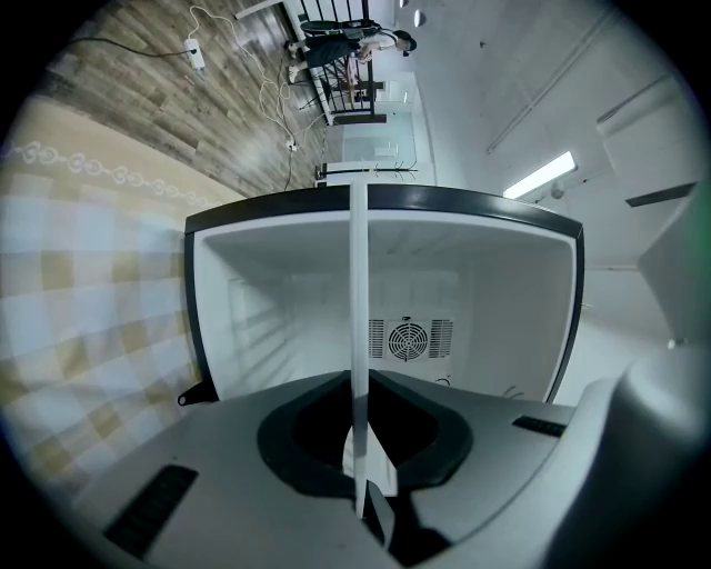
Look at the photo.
Query: Does the gap between the lens and the spot at pixel (356, 150) exceed 5000 millimetres?
Result: No.
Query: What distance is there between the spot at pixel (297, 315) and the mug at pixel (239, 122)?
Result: There isn't a mug in this view.
Query: hey which is further back, the spot at pixel (257, 189) or the spot at pixel (474, 210)
Result: The spot at pixel (257, 189).
Query: Locate a fan grille with one point.
Result: (410, 339)
